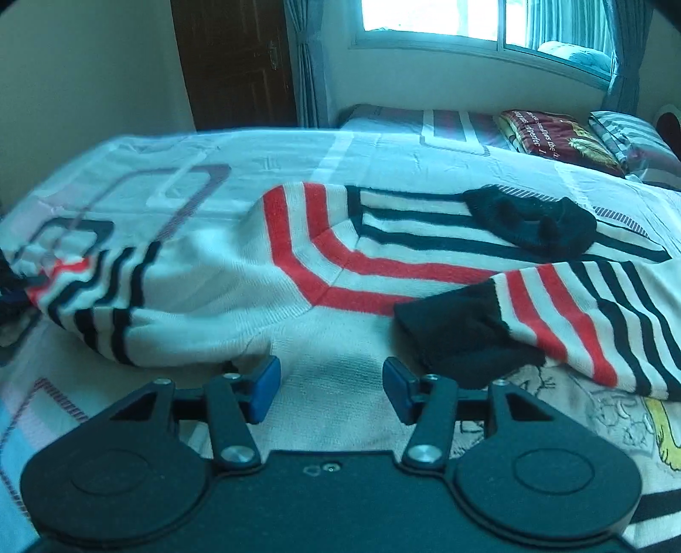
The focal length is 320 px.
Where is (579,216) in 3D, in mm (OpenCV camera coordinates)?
(265, -82, 261)

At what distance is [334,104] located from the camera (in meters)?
1.610

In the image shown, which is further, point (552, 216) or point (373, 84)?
point (373, 84)

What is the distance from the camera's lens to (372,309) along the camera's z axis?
0.204 metres

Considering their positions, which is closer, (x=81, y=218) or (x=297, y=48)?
(x=81, y=218)

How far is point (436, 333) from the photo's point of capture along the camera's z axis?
0.583 ft

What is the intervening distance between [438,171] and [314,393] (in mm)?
312

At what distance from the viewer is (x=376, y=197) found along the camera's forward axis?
0.303 m

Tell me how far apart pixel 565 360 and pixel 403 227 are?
0.569 feet

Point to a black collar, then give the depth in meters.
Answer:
(531, 223), 0.261 meters

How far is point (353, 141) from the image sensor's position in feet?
1.429

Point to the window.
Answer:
[468,21]

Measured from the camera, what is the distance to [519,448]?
0.054 m

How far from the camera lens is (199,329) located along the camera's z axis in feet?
0.605

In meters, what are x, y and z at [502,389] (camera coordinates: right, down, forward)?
(0.050, 0.029, 0.083)

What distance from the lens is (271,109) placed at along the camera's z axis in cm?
175.3

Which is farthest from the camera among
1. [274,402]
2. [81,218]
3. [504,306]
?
[81,218]

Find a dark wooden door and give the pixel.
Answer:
(238, 59)

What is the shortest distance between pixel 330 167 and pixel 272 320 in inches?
10.21

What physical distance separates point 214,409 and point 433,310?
14.7 cm

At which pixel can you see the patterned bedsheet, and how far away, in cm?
(297,157), 40.9 cm

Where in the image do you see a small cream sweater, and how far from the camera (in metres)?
[204, 297], 0.211 metres
